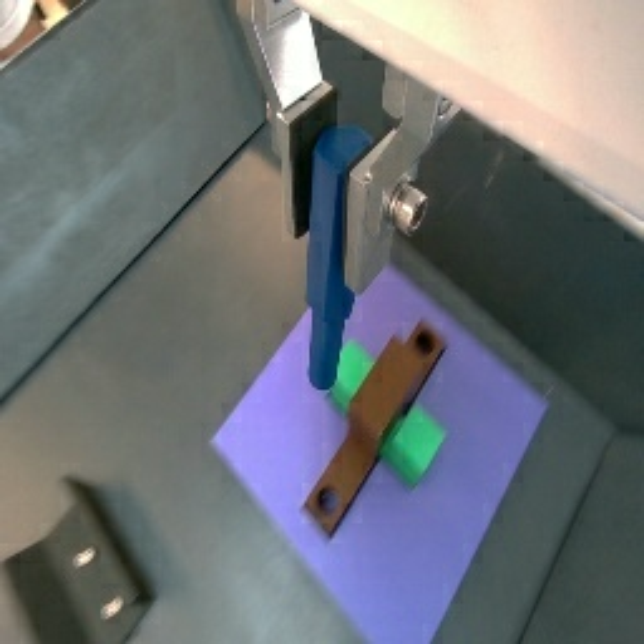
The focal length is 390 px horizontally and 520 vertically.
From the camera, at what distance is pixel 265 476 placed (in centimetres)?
36.8

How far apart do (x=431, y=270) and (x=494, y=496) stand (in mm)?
220

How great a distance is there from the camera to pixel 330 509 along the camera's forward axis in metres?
0.355

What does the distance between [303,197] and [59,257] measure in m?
0.457

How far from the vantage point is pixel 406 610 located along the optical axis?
0.324 m

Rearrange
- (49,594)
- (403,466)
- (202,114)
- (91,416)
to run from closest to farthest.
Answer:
1. (403,466)
2. (49,594)
3. (91,416)
4. (202,114)

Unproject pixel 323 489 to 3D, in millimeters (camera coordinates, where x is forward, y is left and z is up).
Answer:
(354, -8, -114)

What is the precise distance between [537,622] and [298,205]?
37.7 centimetres

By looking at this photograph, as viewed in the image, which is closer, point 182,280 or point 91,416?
point 91,416

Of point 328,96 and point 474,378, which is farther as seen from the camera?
point 474,378

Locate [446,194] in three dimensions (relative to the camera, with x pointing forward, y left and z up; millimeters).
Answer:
(439, -148, 107)

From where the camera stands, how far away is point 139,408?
1.490 feet

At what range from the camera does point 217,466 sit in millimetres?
427

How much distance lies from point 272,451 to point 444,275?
10.47 inches

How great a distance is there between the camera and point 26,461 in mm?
441

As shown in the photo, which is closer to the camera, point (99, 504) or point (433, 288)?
point (99, 504)

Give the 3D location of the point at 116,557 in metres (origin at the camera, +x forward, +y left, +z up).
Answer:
(0.370, 0.188, -0.168)

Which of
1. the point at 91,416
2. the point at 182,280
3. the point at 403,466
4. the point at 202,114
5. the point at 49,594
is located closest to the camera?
the point at 403,466

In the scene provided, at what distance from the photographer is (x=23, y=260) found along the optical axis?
462 millimetres

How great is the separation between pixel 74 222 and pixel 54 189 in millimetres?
35

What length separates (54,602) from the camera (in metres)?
0.375

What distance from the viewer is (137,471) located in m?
0.430

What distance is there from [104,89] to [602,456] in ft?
2.157
